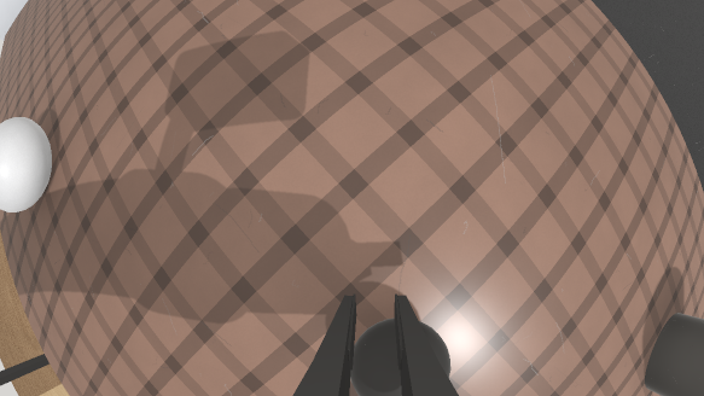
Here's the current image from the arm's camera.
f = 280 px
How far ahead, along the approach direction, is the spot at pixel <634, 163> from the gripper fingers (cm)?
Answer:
Still 6.0 centimeters.
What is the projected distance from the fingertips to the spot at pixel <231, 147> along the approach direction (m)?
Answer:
I'd say 0.044 meters.
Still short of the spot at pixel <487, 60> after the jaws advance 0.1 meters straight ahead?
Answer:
no
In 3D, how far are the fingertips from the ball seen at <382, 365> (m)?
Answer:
It's 0.021 meters.
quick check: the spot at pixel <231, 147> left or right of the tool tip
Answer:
left
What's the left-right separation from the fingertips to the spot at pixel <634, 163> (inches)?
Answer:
I'd say 7.0 inches right.
